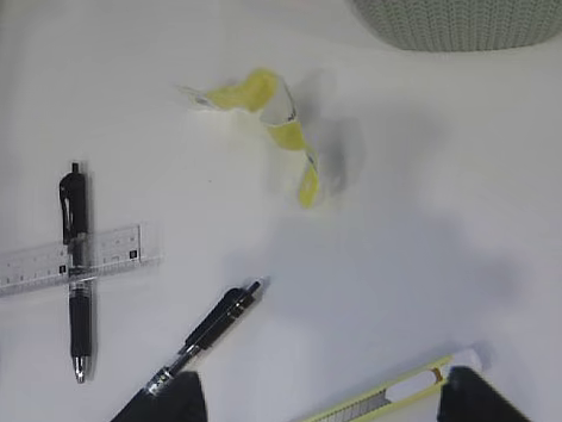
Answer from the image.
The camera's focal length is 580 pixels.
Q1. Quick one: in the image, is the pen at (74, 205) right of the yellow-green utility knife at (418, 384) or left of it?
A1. left

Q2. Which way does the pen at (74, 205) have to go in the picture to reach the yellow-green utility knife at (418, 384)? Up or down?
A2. down

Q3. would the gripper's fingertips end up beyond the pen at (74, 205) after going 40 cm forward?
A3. Yes.

